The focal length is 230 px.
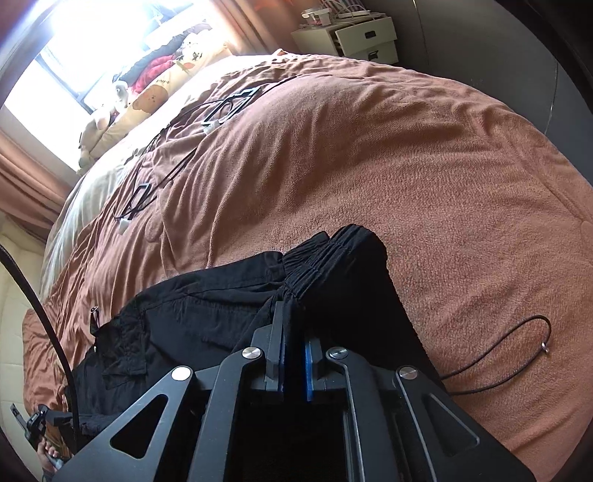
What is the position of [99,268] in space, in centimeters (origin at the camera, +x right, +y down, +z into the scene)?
(-40.7, 3.1, 36.1)

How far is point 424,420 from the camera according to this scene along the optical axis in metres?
0.045

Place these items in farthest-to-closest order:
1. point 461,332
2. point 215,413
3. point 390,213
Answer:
point 390,213 > point 461,332 > point 215,413

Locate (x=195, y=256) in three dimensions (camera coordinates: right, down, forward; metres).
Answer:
(-0.123, 0.003, 0.271)

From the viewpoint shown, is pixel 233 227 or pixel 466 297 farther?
pixel 233 227

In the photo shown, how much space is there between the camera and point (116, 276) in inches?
12.32

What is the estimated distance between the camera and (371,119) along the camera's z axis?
22.4cm

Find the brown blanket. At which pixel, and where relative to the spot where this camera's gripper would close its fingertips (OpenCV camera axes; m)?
[371,167], offset (0.074, -0.123, 0.084)

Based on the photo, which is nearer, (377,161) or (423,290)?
(423,290)

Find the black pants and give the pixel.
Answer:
(208, 308)

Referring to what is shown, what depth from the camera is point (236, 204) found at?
26.6 cm

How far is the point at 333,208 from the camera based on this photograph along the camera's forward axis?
8.47 inches

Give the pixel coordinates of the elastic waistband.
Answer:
(319,267)

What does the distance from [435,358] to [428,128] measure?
0.719 ft

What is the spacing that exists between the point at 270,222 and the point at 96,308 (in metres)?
0.411

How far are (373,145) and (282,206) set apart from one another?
118mm

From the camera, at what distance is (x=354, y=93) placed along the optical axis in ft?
0.763

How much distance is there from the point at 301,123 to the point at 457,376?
0.294m

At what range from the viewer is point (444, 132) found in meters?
0.191

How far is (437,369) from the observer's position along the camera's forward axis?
12.5 centimetres
